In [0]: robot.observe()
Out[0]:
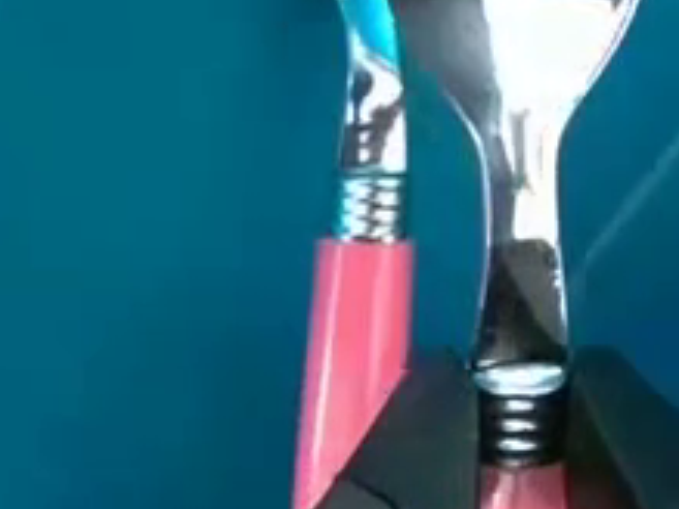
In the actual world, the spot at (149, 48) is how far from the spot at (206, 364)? About 5.5 centimeters
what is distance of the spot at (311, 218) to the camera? About 16.1 centimeters
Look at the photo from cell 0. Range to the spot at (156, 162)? About 15.0 centimeters
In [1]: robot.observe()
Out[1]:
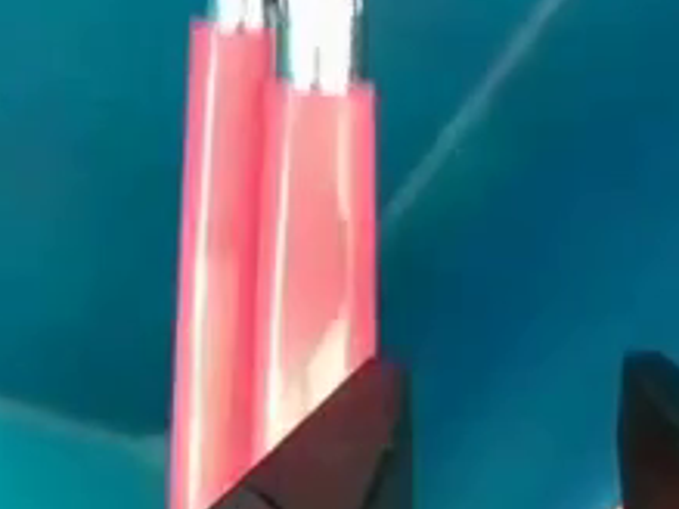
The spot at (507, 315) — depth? About 15.2 centimeters
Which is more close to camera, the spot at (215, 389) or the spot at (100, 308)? The spot at (215, 389)
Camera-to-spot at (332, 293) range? About 12.5 centimeters
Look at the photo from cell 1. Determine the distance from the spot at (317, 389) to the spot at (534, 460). About 3.4 centimeters
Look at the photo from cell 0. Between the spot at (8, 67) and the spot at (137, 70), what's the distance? About 1.7 centimeters
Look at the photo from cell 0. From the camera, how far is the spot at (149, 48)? About 14.2 centimeters
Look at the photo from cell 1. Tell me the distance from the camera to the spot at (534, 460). About 13.7 centimeters
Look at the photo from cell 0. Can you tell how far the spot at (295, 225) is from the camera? About 16.1 centimeters
